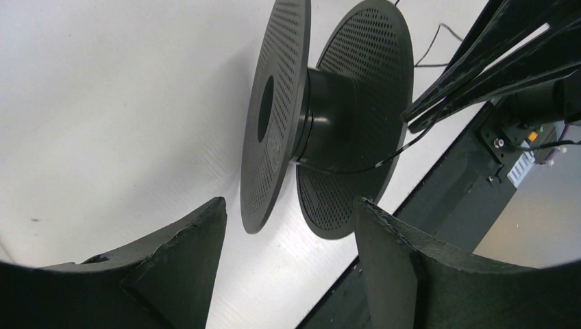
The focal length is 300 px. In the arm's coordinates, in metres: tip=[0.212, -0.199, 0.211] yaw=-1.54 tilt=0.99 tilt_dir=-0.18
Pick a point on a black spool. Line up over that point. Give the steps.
Black spool: pixel (334, 131)
Where the gripper would land: (274, 207)
Error right in the picture ≈ 0.050 m
Error up in the picture ≈ 0.053 m
Picture right, in the arm's axes = (cos(yaw), sin(yaw)) = (cos(-1.54), sin(-1.54)) = (0.031, -1.000)
Picture up, in the arm's axes = (-sin(yaw), cos(yaw)) = (1.000, 0.031)
Move = error right × picture right + error up × picture up = 0.050 × (0.031, -1.000) + 0.053 × (1.000, 0.031) = (0.055, -0.048) m
Goal = tip + move = (0.212, -0.199) + (0.055, -0.048) = (0.267, -0.247) m
Length of the move = √(0.055² + (-0.048)²) = 0.073 m
Lined up to begin with (within 0.02 m)? 0.073 ≥ 0.02, so no
